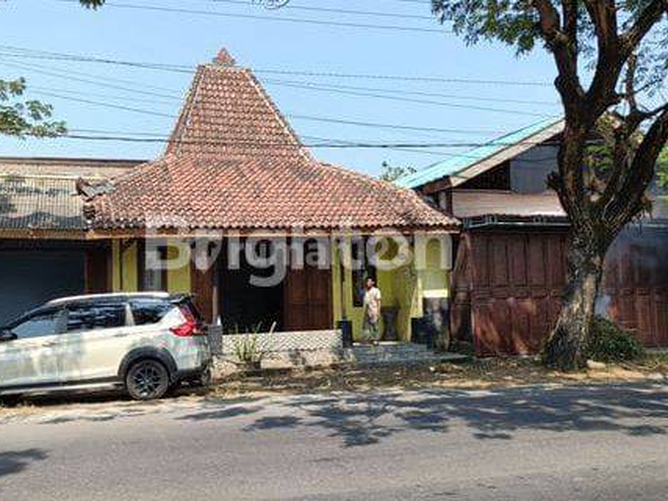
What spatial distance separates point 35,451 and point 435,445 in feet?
13.4

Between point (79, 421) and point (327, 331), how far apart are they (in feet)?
24.4

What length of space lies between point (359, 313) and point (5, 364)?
8907mm

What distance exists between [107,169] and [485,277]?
12.4 metres

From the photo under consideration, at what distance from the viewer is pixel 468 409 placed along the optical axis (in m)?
9.52

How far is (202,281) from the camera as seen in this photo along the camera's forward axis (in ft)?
54.8

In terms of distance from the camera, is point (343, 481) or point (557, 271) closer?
point (343, 481)

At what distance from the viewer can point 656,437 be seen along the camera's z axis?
25.1 feet

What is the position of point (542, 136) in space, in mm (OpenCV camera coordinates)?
(5107, -2790, 18345)

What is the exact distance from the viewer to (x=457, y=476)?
6.18 metres

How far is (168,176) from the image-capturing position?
16974 millimetres

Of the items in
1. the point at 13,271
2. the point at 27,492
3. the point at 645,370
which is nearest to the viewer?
the point at 27,492

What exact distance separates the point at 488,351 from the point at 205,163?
8156mm

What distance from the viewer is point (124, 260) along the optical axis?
1601cm

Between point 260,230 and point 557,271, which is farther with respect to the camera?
point 557,271

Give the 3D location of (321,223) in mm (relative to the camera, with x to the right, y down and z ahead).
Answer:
(-267, -577, 15489)

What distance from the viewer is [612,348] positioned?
1503 cm

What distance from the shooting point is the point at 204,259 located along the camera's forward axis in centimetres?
1653

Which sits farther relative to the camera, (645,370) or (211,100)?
(211,100)

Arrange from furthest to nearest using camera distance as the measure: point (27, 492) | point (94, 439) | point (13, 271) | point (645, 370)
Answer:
point (13, 271) > point (645, 370) > point (94, 439) > point (27, 492)

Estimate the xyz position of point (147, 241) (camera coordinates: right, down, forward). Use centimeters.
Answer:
(-405, -19, 1582)

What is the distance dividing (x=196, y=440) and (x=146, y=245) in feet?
28.8

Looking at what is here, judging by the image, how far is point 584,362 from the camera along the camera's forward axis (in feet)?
45.4
